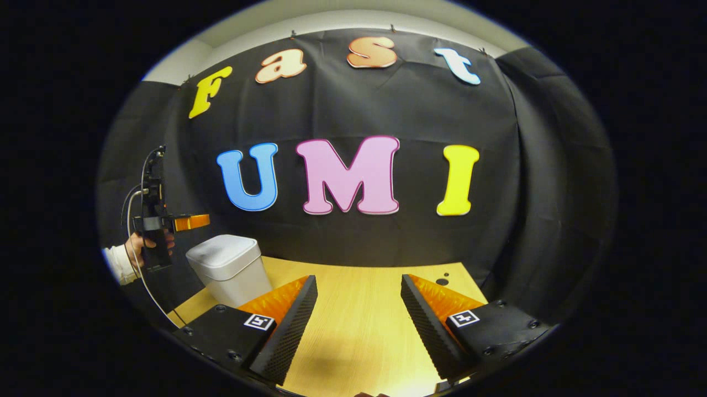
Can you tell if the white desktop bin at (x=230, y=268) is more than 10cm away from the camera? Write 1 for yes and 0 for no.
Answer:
1
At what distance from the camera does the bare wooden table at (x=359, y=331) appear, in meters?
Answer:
0.419m
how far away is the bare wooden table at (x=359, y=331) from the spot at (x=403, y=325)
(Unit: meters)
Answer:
0.148m
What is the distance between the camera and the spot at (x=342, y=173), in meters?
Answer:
0.689m
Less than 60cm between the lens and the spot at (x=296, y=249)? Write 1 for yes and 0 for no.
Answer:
0
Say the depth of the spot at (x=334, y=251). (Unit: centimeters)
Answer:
81.2cm
